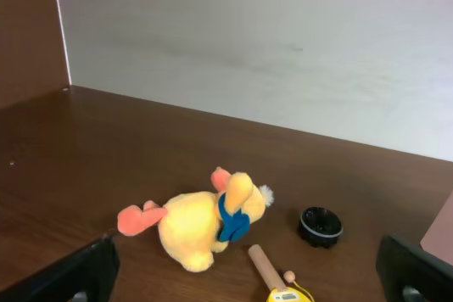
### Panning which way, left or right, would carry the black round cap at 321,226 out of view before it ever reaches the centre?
left

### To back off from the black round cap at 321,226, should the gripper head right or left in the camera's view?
left

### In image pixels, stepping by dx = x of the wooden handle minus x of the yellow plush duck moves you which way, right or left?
right

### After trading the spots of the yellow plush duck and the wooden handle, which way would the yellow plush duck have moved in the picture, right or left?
right

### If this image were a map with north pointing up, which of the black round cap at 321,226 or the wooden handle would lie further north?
the black round cap

